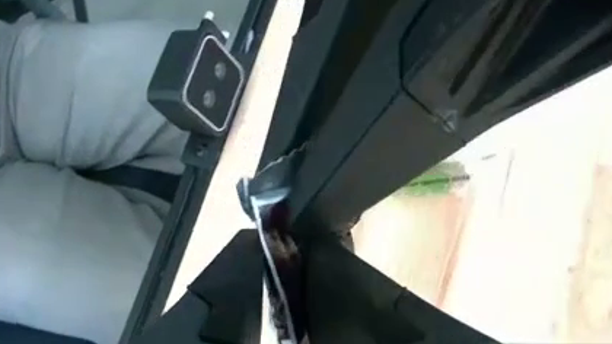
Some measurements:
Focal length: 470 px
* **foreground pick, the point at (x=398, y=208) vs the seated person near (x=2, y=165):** point at (x=398, y=208)
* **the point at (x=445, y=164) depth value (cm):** 24
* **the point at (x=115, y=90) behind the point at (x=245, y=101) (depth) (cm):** 26
